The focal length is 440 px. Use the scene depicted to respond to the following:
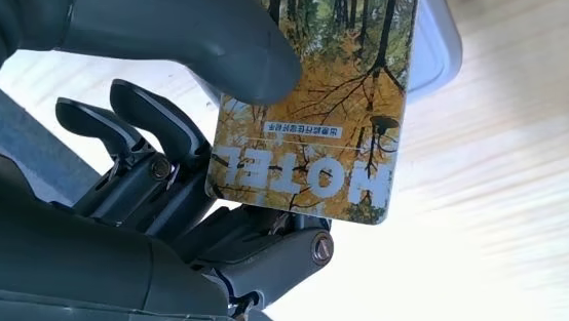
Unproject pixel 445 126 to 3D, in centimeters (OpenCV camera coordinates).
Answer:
(7.3, -1.6, 20.0)

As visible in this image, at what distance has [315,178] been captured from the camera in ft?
0.416

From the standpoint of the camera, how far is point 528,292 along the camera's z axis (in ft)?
0.903

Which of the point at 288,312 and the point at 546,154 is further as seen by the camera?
the point at 288,312

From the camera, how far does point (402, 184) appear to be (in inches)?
9.01

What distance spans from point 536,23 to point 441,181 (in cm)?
8.8

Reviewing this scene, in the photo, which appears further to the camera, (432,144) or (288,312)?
(288,312)

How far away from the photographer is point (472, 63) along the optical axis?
177mm

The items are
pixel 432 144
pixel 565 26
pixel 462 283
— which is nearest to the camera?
pixel 565 26

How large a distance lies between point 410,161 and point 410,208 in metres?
0.035

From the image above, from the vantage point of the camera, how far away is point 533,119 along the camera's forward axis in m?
0.191

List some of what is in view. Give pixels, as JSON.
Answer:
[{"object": "room key card", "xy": [318, 53]}]

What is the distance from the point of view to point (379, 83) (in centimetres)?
11.8

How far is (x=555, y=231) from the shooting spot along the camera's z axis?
0.235 m

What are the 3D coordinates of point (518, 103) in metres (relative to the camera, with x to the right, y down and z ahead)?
(0.100, -0.025, 0.186)

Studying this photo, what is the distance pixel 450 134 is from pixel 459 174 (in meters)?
0.027

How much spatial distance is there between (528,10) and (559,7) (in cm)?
1.0

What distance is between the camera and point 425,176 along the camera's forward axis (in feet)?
0.730
